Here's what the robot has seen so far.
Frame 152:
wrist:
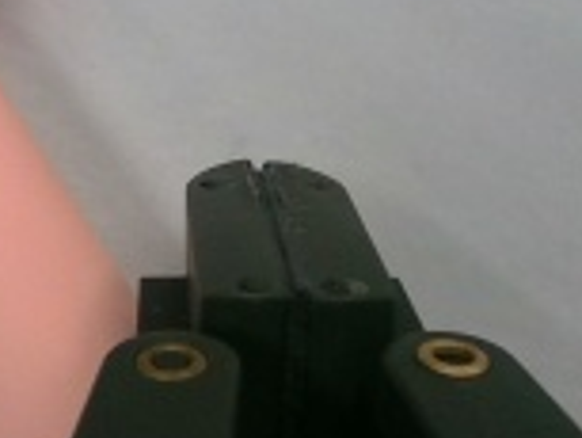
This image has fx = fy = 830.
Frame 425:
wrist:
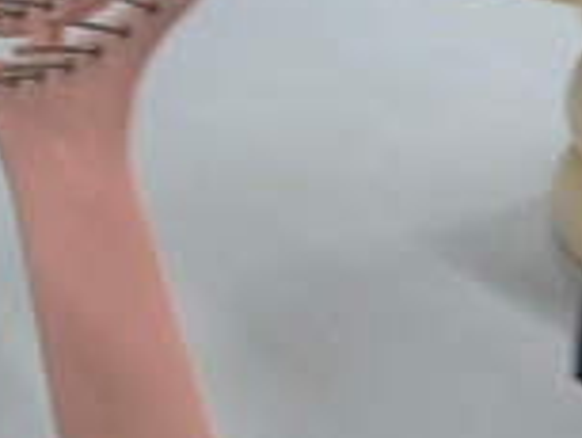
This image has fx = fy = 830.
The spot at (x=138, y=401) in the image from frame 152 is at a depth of seven centimetres.
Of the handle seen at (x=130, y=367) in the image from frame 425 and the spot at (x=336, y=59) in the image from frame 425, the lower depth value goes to the handle seen at (x=130, y=367) in the image from frame 425.
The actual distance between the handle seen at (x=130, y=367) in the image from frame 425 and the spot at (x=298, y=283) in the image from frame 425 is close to fourteen centimetres.
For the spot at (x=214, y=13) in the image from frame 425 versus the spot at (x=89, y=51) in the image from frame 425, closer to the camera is the spot at (x=89, y=51) in the image from frame 425.
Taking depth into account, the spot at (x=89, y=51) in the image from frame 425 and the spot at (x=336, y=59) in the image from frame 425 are thirty-two centimetres apart.
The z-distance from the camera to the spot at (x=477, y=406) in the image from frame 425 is twenty-three centimetres.
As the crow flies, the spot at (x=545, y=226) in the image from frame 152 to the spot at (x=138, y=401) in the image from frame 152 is nine centimetres.
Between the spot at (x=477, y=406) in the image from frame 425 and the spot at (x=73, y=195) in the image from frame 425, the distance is fourteen centimetres.
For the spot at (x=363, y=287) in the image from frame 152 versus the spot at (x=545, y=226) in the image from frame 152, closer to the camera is the spot at (x=363, y=287) in the image from frame 152.
